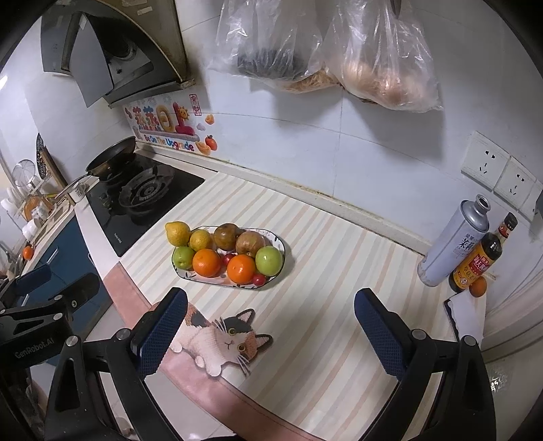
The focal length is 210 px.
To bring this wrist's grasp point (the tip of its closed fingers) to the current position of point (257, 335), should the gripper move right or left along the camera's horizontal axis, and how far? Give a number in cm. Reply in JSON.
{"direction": "left", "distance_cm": 2.6}

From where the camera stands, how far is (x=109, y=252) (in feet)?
1.80

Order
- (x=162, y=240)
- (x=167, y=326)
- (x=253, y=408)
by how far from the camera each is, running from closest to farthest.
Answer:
(x=167, y=326) < (x=253, y=408) < (x=162, y=240)

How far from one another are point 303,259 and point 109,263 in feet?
1.95

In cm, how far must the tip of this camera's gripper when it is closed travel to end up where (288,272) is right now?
34.0

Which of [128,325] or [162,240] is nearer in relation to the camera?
[128,325]

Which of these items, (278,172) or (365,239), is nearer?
(365,239)

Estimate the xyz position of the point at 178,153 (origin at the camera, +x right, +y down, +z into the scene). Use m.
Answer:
(-0.411, -0.347, 0.834)

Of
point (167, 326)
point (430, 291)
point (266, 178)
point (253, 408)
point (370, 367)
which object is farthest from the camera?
point (266, 178)

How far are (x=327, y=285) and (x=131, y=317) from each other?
19.01 inches

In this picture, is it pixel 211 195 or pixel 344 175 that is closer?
pixel 344 175

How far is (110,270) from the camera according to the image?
501 millimetres

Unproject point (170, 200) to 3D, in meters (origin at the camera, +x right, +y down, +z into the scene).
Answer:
(-0.345, -0.104, 0.666)

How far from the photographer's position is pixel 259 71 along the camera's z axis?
0.27m

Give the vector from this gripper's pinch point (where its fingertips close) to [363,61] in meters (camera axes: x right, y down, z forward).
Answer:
(0.118, -0.251, 0.052)

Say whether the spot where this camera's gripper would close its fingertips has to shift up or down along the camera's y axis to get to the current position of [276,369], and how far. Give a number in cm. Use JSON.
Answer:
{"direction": "down", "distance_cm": 22.3}

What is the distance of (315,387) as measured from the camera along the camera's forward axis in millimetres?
298

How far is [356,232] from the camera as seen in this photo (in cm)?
51.1

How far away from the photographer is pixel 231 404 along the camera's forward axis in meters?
0.29

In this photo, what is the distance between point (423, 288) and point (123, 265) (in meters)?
0.81

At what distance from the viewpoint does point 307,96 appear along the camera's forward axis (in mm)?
368

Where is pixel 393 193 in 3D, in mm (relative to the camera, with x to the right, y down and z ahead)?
(278, -84, 409)

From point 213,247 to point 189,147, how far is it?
0.50 meters

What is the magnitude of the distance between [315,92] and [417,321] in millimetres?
531

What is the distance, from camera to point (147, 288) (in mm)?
459

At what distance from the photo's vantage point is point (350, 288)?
41.9cm

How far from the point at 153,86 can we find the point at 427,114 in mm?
718
